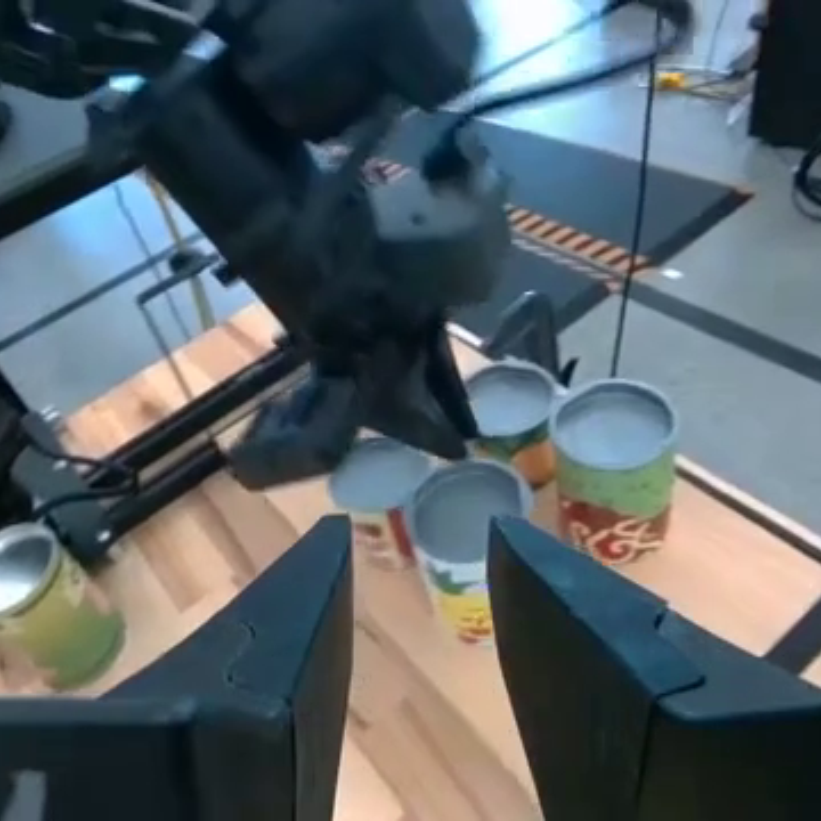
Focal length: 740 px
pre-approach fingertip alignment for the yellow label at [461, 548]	right 1.6 inches, down 5.1 inches
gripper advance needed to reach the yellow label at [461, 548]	8.6 inches
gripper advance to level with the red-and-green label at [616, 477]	9.4 inches
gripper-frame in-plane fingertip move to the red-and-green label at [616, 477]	right 4.6 inches, down 4.0 inches
